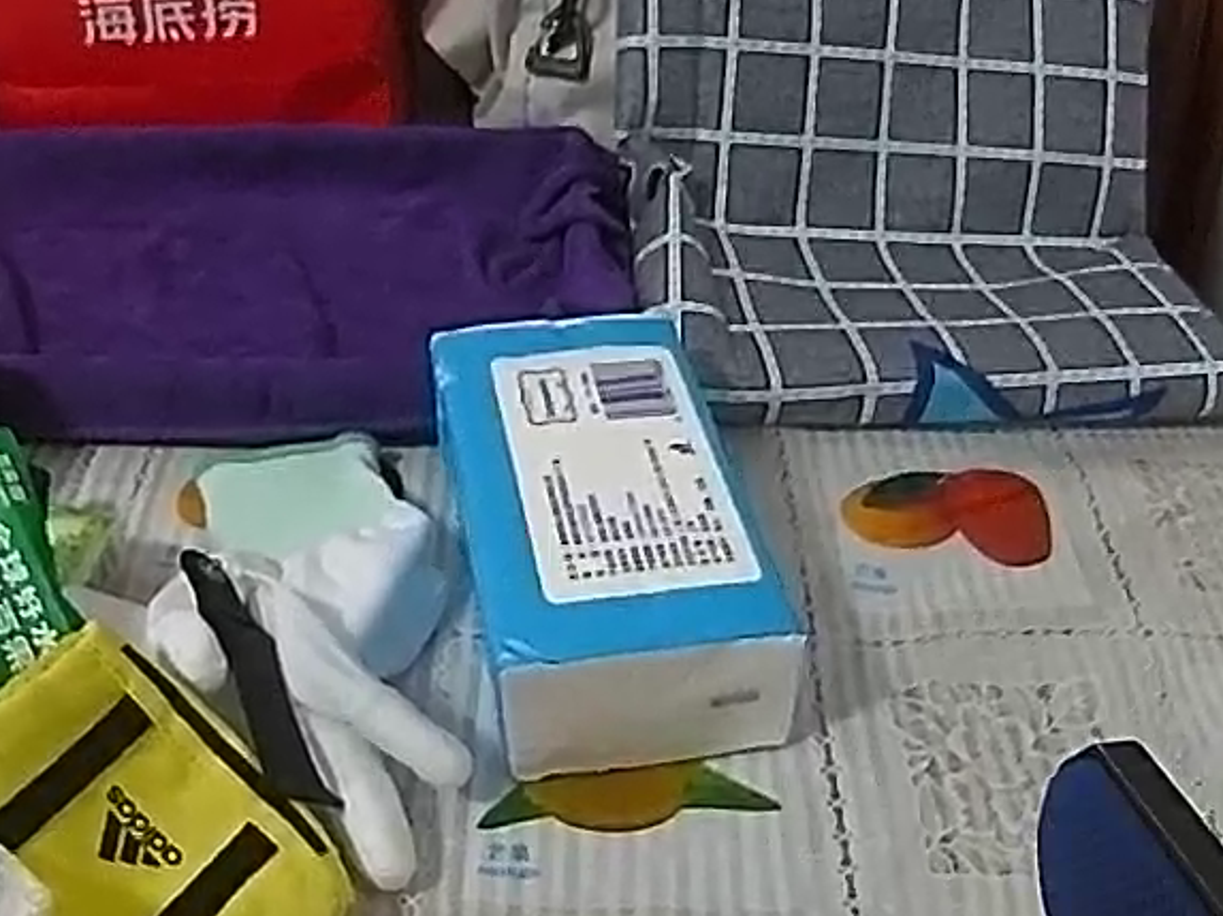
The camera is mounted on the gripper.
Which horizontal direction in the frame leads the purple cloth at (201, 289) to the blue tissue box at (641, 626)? right
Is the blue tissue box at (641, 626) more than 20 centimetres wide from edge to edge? no
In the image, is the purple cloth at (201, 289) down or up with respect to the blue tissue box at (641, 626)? up
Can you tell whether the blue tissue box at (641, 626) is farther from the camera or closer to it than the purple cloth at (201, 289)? closer
